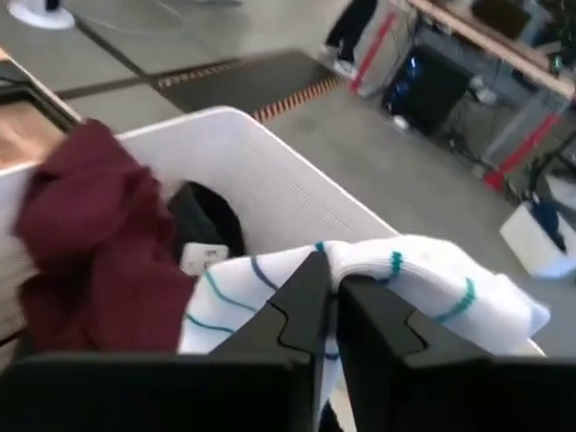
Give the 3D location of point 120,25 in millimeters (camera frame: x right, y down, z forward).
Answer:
(-1056, -1200, 2452)

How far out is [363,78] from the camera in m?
3.241

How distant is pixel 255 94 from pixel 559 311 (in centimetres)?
228.7

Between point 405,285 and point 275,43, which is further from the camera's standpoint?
point 275,43

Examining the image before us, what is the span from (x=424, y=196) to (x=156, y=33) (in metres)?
2.058

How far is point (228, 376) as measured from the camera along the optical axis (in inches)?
1.36

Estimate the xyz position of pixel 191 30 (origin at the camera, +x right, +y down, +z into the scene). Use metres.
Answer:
(-0.692, -1.328, 2.789)

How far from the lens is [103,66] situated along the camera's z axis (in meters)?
2.093

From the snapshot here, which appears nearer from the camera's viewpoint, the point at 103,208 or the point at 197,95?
the point at 103,208

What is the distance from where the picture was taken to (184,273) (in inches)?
11.69

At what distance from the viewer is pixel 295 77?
2.948m

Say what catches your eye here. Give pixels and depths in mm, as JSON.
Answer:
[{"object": "maroon garment", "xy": [101, 240], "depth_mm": 268}]

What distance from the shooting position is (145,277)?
279 millimetres

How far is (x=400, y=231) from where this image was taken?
2188 mm

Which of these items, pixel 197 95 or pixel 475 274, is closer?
pixel 475 274

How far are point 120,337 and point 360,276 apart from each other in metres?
0.226

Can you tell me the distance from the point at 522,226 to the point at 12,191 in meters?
2.765

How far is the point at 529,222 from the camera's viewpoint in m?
2.419
